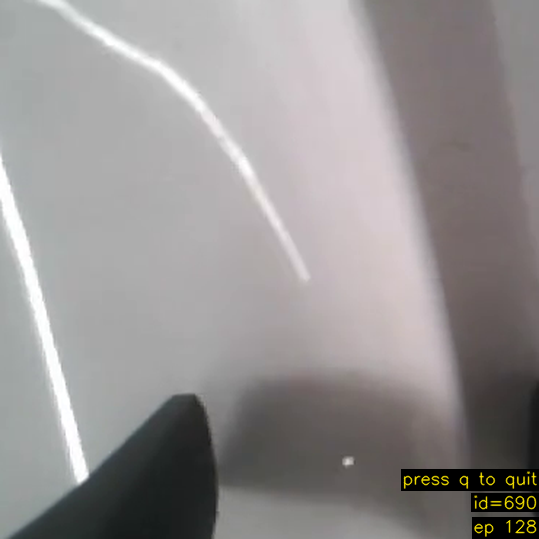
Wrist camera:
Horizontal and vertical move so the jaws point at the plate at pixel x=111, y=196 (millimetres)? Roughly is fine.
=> left: 39 mm / up: 45 mm
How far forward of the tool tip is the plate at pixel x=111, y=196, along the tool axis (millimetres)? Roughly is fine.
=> about 14 mm
